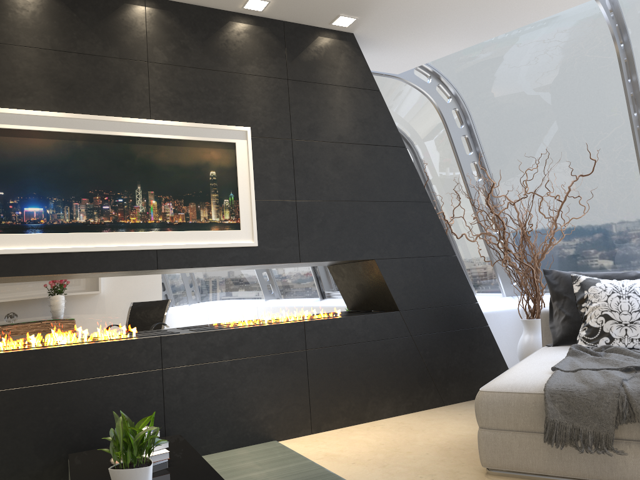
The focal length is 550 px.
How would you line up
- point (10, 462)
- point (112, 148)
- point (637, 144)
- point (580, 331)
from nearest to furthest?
point (10, 462), point (112, 148), point (580, 331), point (637, 144)

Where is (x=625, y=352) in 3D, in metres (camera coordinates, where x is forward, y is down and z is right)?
(3.01, 0.61, 1.66)

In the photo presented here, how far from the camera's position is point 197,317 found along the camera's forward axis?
383 cm

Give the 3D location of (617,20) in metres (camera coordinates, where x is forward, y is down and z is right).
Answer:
(4.69, -1.85, 2.52)

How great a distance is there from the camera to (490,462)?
2.73 metres

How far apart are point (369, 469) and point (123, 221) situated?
199 centimetres

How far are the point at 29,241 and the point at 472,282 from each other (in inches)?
166

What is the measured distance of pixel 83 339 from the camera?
3304 millimetres

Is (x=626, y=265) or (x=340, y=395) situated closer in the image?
(x=340, y=395)

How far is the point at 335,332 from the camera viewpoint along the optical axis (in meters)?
3.90

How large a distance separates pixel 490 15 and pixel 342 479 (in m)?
3.37

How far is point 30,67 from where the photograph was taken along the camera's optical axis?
316cm

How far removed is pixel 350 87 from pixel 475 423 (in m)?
2.56

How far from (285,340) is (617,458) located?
202 cm

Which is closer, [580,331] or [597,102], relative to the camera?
[580,331]

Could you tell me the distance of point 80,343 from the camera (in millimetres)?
3205

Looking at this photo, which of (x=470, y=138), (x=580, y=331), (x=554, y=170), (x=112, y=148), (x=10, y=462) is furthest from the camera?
(x=470, y=138)

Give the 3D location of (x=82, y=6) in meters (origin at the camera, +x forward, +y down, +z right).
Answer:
(3.33, -1.40, -1.43)

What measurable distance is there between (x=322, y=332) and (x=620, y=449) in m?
1.95

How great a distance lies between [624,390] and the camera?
2417mm

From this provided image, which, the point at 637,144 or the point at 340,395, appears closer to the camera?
the point at 340,395

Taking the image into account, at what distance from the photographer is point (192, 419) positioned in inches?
133

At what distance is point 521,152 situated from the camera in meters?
5.68
